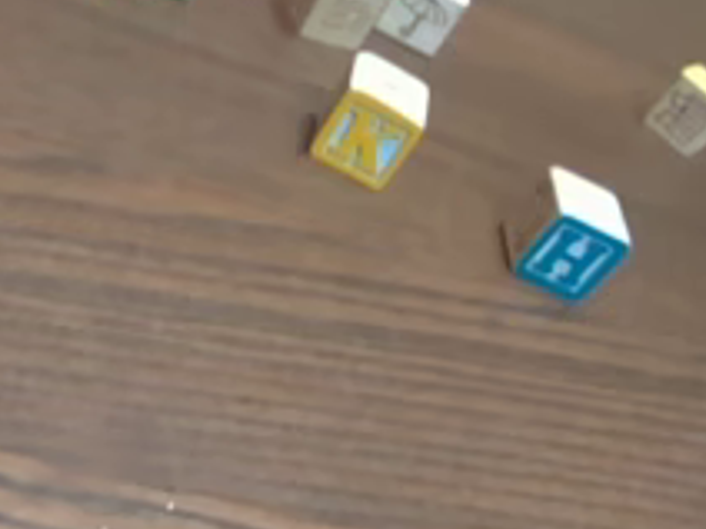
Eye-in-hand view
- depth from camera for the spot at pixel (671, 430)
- 0.383 m
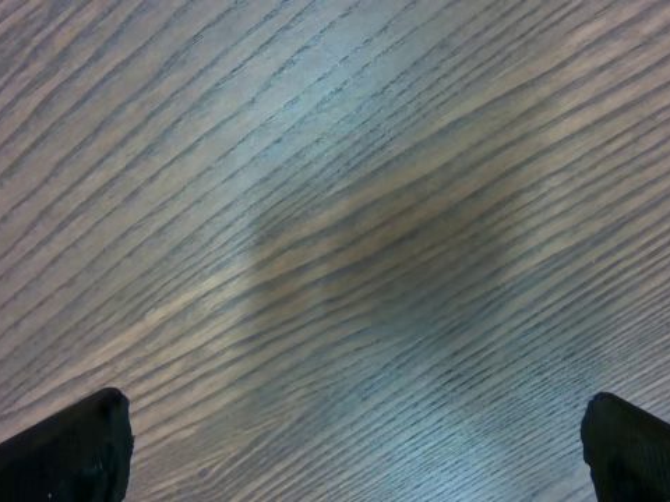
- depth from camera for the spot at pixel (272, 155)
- 0.179 m
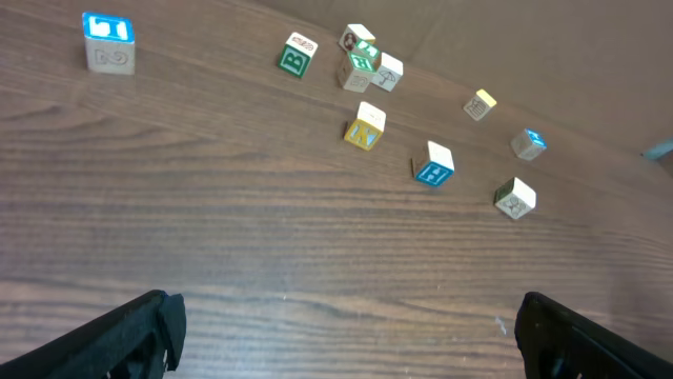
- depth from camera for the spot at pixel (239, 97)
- 0.316 m
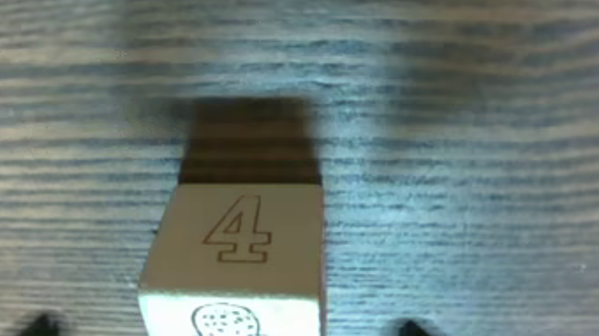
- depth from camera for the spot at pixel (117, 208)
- 0.122 m
